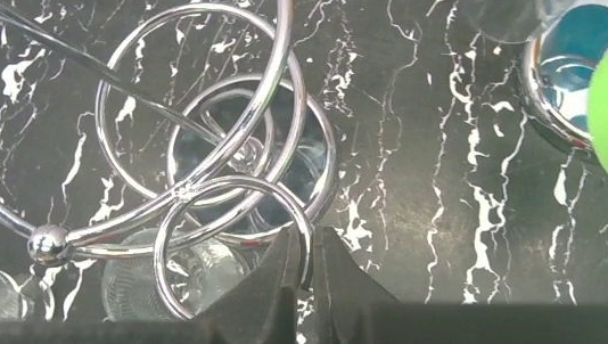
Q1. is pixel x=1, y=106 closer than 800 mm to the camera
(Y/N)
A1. Y

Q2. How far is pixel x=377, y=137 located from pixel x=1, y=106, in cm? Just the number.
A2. 35.5

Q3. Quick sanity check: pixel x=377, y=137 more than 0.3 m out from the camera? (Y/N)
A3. Y

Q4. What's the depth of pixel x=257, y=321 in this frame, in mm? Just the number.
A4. 78

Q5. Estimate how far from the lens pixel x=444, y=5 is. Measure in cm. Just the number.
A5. 41.6

